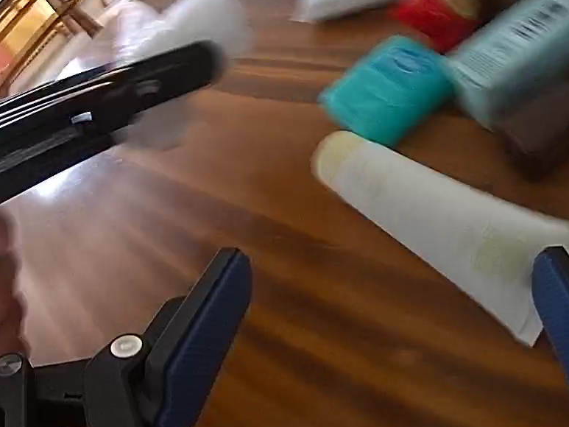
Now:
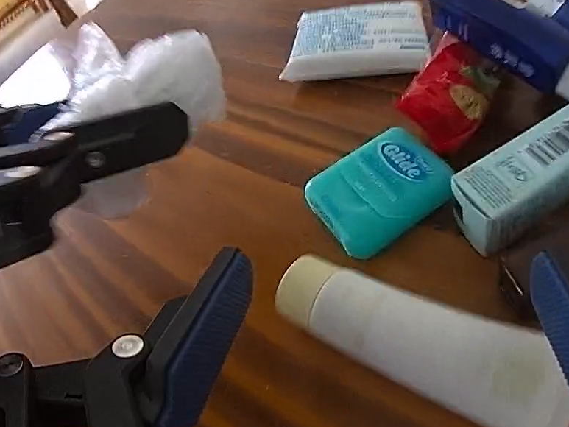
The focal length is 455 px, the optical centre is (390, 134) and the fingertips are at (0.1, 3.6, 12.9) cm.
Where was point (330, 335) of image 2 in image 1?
[353, 197]
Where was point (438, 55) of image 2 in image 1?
out of view
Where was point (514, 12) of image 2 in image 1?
out of view
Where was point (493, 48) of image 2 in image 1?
out of view
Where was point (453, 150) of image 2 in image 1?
[452, 47]
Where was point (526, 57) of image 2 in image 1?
out of view
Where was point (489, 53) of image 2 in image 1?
out of view
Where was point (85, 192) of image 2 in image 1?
[142, 118]
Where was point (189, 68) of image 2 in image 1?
[220, 13]
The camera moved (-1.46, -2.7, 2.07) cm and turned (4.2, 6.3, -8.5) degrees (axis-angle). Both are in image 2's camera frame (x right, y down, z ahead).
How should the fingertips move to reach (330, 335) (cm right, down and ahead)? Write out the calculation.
Same point in image 1: (353, 197)
Lens distortion: too large to triangulate
Depth ≈ 12.4 cm
Right of the camera ≈ -1.7 cm
Down from the camera ≈ 5.9 cm
Offset = (right, down, depth) − fingertips = (-1.7, 5.9, 12.4) − (0.1, 3.6, 12.9) = (-1.8, 2.3, -0.5) cm
Is that point where the fingertips would close? no
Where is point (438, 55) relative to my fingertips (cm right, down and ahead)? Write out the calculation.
Same point in image 1: out of view, so can't triangulate
Depth ≈ 19.6 cm
Right of the camera = (x − centre x) × depth ÷ focal length = (438 − 390) × 19.6 ÷ 455 = 2.1 cm
Down from the camera = (y − centre y) × depth ÷ focal length = (55 − 134) × 19.6 ÷ 455 = -3.4 cm
Offset = (right, down, depth) − fingertips = (2.1, -3.4, 19.6) − (0.1, 3.6, 12.9) = (2.0, -7.0, 6.7) cm
Is that point where the fingertips would close? no
